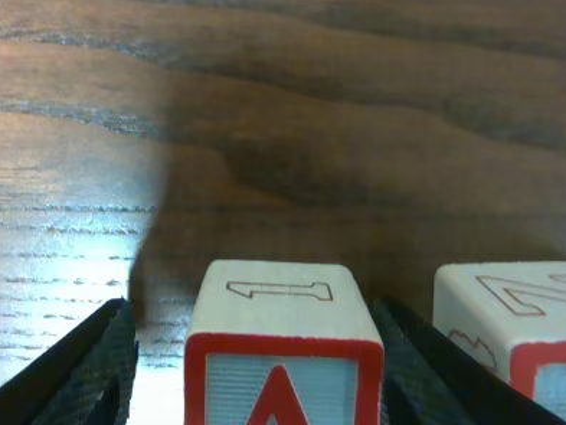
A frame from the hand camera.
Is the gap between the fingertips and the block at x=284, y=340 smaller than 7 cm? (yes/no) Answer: Yes
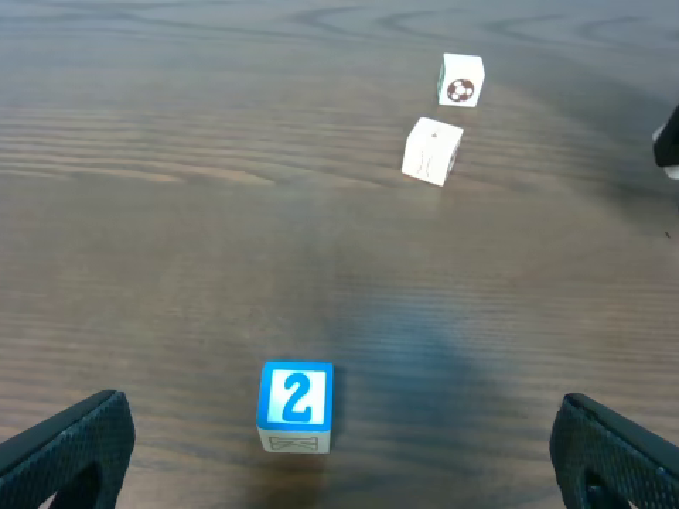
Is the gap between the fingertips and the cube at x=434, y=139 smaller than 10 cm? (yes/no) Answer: No
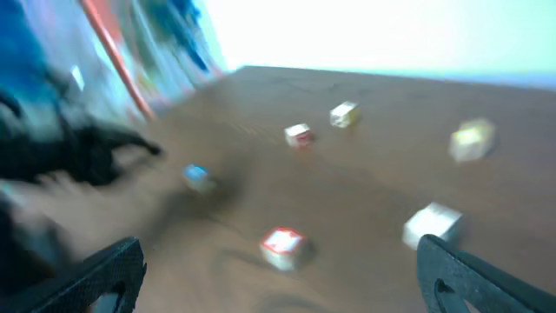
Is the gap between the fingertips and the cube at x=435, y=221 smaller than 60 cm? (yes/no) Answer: Yes
